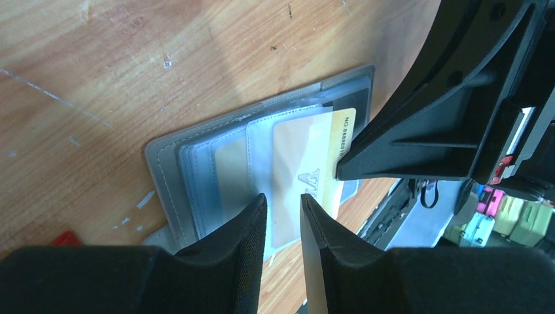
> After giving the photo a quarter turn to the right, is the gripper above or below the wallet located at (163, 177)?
below
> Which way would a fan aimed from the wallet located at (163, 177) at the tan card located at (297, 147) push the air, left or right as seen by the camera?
right
